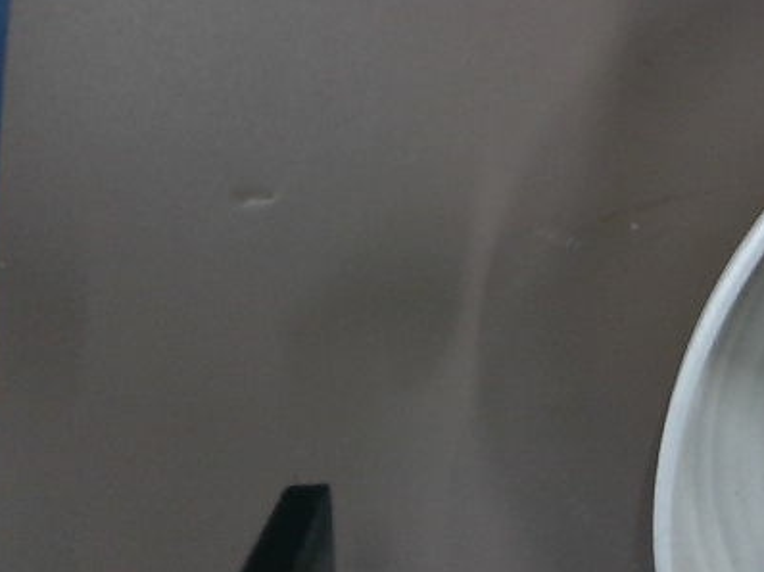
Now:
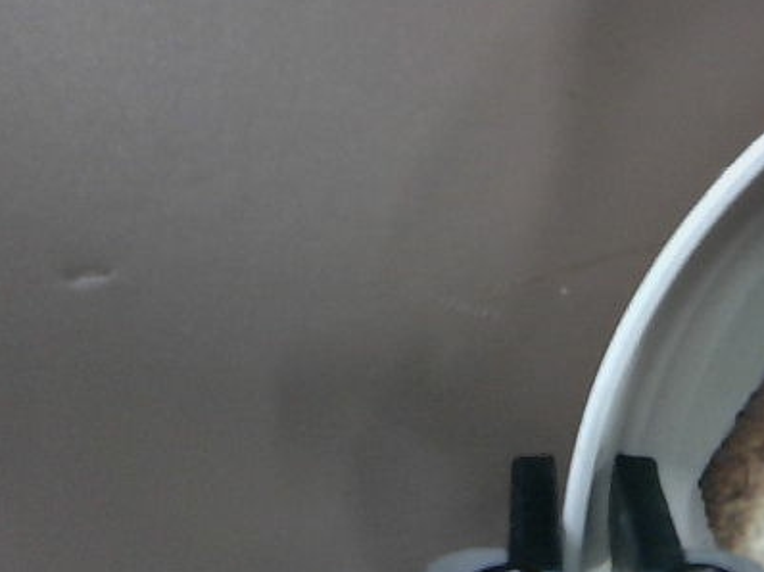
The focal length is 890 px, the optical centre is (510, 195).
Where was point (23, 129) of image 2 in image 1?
[213, 77]
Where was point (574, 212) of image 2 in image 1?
[645, 161]
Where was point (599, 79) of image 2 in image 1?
[670, 51]
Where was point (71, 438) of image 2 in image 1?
[232, 332]
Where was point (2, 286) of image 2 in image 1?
[187, 204]
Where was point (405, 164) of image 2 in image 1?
[510, 116]
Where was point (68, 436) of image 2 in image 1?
[229, 330]
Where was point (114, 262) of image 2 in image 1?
[276, 188]
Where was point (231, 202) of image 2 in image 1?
[370, 142]
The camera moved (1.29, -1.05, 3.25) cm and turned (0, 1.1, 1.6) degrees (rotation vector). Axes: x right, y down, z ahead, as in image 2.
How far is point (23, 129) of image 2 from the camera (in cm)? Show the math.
Match in image 1: (213, 77)
Lens distortion: small
Without the rotation = (213, 77) rotated by (0, -1.1, -1.6) degrees = (191, 85)
Disparity in x = 191 - 23 = 168 px
Pixels from centre = 191 - 510 = -319 px
Depth = (focal length * move right - pixels from centre * move ahead) / disparity = (890 * 1.29 - (-319) * 3.25) / 168 = (1148.1 - (-1036.75)) / 168 = 2184.85 / 168 = 13.0 cm
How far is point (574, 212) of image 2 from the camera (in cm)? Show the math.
Match in image 1: (645, 161)
Lens distortion: small
Without the rotation = (645, 161) rotated by (0, -1.1, -1.6) degrees = (627, 158)
Disparity in y = 158 - 212 = -54 px
Pixels from centre = 158 - 195 = -37 px
Depth = (focal length * move down - pixels from centre * move ahead) / disparity = (890 * (-1.05) - (-37) * 3.25) / (-54) = (-934.5 - (-120.25)) / (-54) = -814.25 / (-54) = 15.1 cm
